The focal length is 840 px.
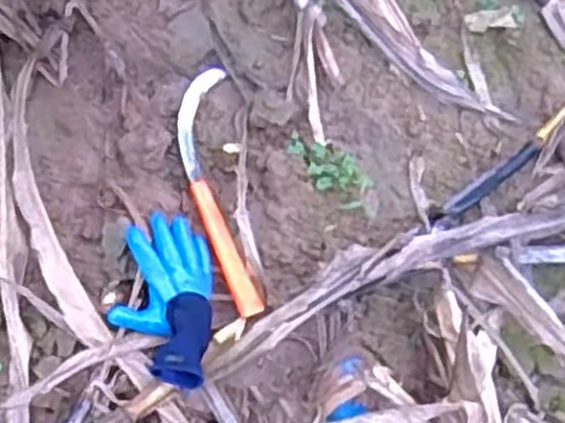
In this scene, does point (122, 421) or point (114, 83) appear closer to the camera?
point (122, 421)

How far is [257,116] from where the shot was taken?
1.20 metres

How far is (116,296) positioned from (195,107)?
292 mm

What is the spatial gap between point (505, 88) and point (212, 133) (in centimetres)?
45.1

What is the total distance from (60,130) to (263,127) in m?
0.29

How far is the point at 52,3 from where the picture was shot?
118.4cm

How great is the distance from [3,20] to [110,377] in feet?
1.58

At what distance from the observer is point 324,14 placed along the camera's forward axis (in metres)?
1.26

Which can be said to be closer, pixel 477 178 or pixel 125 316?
pixel 125 316

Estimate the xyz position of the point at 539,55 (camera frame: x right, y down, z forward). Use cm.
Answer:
(38.5, -23.5, 129.7)

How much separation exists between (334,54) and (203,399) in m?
0.53

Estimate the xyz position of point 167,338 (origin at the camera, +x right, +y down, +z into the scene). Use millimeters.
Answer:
(-150, 167, 1093)

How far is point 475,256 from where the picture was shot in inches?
46.86

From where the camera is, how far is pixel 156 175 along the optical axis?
1.16m

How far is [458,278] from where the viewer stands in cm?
118.8

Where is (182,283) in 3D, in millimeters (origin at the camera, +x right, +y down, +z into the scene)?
(-130, 94, 1091)

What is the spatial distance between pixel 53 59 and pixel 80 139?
0.396 feet

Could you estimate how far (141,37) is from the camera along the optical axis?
123.9cm

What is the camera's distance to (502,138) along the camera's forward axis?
126.6 cm

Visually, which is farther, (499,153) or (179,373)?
(499,153)

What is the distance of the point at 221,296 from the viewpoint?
117.8cm
